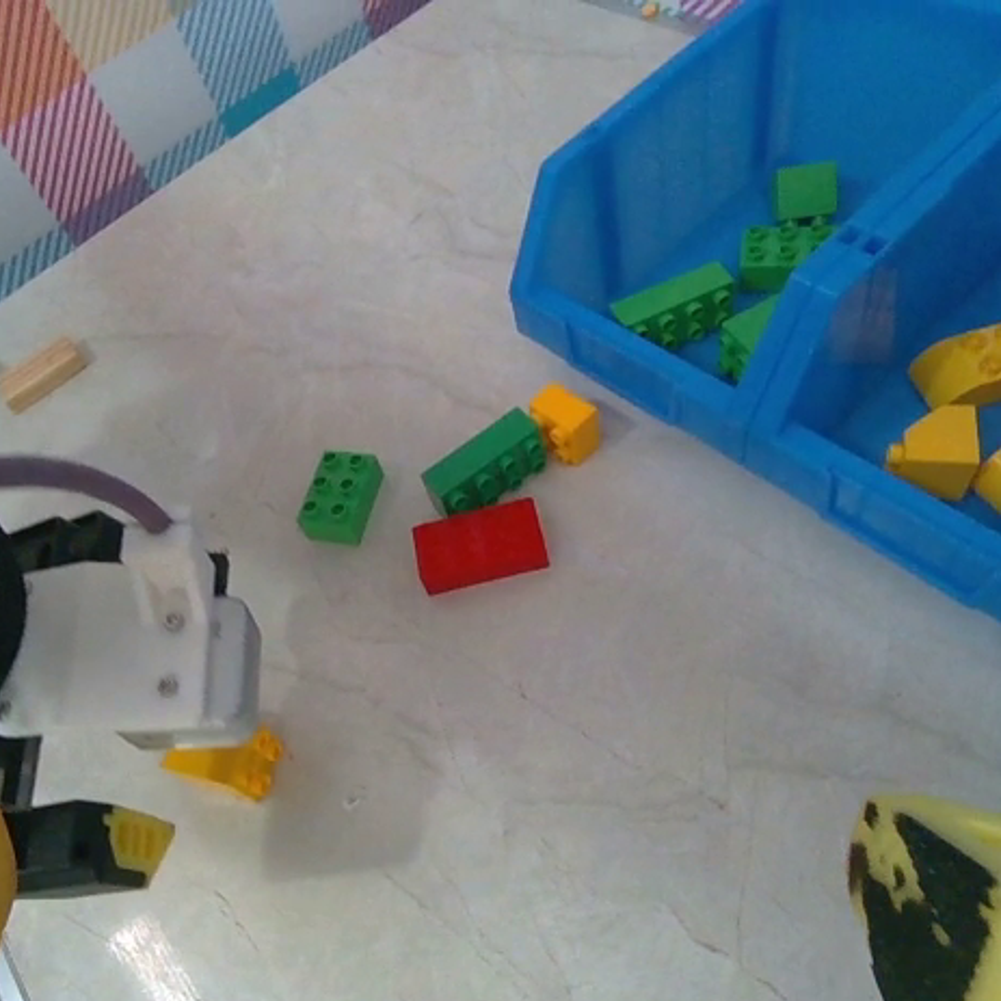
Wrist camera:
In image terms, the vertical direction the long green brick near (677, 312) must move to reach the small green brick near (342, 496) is down.
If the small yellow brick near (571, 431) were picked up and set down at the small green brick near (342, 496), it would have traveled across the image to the left.
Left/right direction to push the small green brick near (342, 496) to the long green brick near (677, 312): right.
